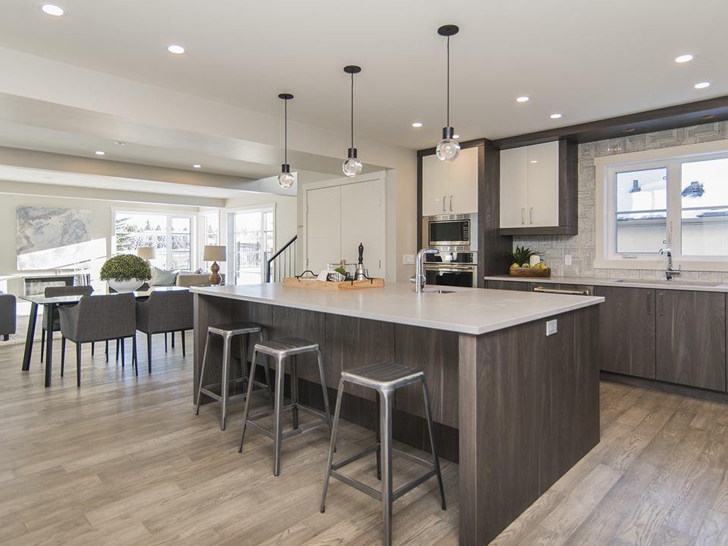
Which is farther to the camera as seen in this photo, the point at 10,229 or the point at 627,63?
the point at 10,229

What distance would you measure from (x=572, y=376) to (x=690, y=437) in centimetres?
117

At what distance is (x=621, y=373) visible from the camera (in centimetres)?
414

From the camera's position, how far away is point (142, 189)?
944cm

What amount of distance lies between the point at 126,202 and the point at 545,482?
997cm

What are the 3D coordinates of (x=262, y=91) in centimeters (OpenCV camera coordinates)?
(-80, -143, 358)

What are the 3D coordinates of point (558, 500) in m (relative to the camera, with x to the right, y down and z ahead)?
(0.91, 1.06, 2.20)

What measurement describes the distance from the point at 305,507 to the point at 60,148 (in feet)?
19.8

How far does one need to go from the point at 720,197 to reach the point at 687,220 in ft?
1.00

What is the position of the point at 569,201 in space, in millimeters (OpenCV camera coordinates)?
(2137, -751, 4834)

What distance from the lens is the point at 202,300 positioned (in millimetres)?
3512

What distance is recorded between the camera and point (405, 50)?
287cm

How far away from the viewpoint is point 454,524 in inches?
79.1

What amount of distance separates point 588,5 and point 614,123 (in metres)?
2.22

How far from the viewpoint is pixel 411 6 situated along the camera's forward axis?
2.37m

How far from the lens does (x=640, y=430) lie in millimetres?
3082

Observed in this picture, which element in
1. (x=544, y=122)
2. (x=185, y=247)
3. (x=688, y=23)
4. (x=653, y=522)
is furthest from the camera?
(x=185, y=247)

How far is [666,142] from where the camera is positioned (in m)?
4.38

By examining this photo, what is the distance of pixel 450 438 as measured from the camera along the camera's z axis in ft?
8.50

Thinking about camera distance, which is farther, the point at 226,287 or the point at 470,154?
the point at 470,154

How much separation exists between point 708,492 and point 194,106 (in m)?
4.12

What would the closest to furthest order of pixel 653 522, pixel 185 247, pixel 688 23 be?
pixel 653 522 → pixel 688 23 → pixel 185 247

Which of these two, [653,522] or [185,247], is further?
[185,247]
